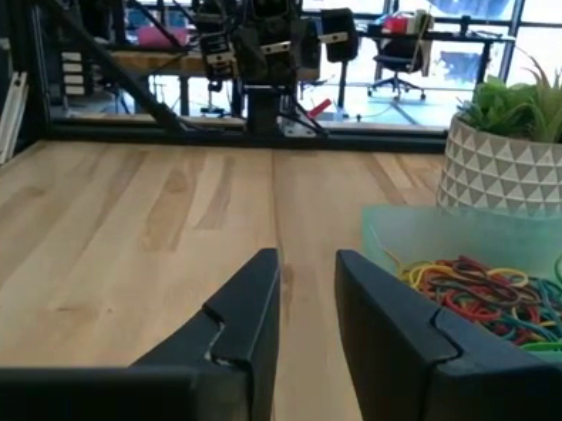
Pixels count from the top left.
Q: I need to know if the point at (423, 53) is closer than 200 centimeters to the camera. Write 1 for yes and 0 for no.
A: 0
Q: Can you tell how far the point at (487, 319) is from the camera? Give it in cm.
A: It's 32.6 centimeters away.
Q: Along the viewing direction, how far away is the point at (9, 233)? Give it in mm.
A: Estimated at 458 millimeters.
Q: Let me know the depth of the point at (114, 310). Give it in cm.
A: Approximately 36.3 centimeters.
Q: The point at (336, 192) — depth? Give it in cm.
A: 59.7 centimeters or so.
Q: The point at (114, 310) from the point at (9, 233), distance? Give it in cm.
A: It's about 17.9 centimeters.
